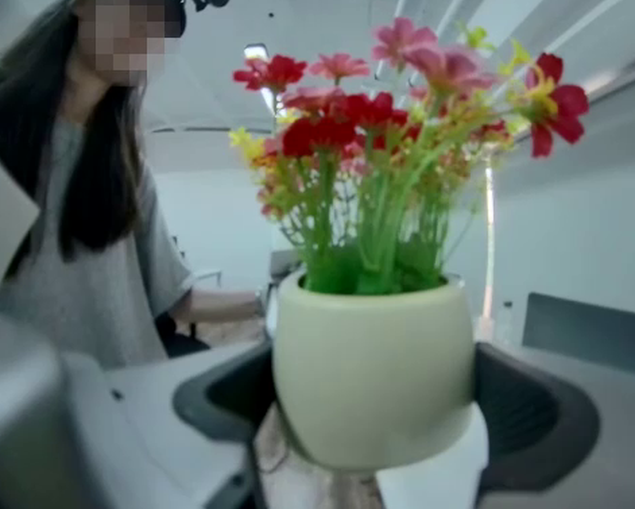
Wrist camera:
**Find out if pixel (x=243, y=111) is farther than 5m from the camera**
nope

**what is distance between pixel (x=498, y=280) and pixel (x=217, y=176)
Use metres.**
roughly 4.08m

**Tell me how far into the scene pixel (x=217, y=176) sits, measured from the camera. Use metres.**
roughly 3.42m

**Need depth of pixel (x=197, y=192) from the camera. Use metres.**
roughly 3.38m

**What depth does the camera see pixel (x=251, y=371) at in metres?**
roughly 0.08m

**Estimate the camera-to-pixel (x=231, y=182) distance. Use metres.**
roughly 3.43m

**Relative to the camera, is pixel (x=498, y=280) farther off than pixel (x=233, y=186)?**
nope

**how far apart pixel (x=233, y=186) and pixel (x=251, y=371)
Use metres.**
roughly 3.84m

